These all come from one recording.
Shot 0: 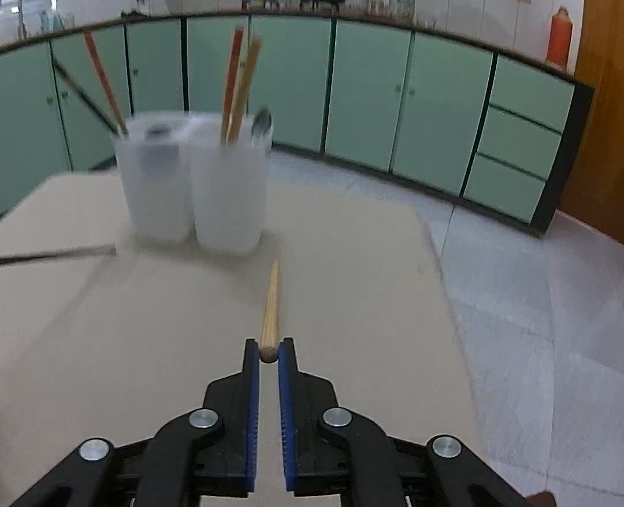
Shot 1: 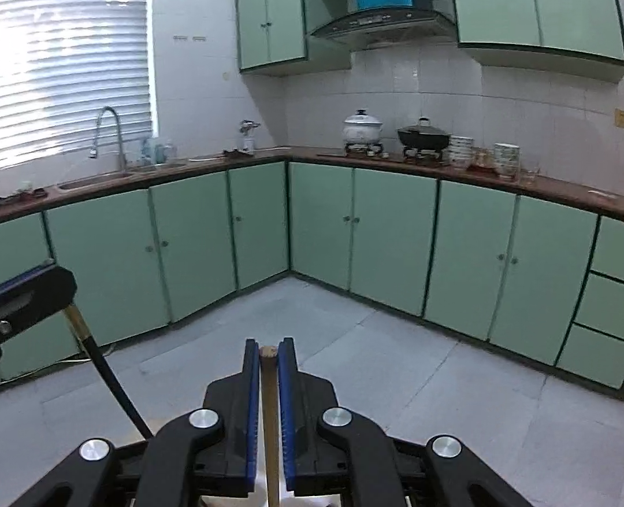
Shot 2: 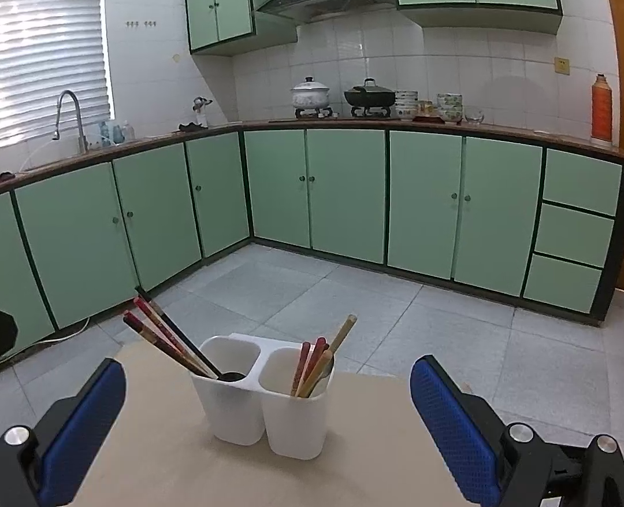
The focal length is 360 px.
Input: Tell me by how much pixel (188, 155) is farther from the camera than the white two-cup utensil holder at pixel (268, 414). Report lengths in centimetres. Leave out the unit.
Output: 142.1
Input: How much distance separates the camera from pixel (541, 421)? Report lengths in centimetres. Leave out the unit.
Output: 88.0
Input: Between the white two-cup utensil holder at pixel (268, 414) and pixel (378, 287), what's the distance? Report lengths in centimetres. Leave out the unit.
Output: 144.8
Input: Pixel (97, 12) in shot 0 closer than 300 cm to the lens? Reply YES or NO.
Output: YES
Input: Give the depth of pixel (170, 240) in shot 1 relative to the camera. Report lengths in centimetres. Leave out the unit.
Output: 154.1
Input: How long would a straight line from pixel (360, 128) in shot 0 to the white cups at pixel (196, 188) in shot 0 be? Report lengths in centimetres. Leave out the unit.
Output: 146.0
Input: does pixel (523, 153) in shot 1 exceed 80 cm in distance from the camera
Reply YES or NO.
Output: YES
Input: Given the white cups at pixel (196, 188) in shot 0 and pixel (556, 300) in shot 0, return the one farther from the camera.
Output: pixel (556, 300) in shot 0
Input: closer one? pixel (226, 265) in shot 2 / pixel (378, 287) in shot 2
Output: pixel (378, 287) in shot 2
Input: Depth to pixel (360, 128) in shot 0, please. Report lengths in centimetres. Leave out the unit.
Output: 161.9
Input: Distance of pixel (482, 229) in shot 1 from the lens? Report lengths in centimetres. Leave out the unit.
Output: 138.1
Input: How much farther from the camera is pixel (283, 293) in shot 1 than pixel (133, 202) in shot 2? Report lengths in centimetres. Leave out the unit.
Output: 58.0
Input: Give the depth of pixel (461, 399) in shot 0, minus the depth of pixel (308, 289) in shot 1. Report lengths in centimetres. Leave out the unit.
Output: -188.5
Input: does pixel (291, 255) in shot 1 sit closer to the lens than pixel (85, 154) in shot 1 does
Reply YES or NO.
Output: NO
